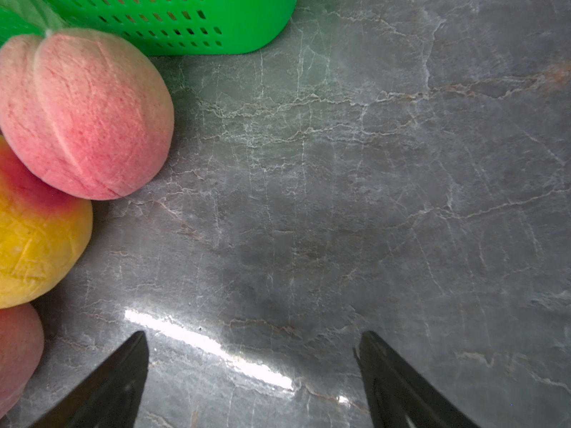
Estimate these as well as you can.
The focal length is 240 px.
**Does aligning the hand with the leaf seen at <51, 21> involve moving right? Reply YES or NO.**
NO

**How much further along its pointing direction must the tool tip go to reach the level of the leaf seen at <51, 21>? Use a full sentence.**
The along-axis distance from the fingertips to the leaf seen at <51, 21> works out to 5.9 cm.

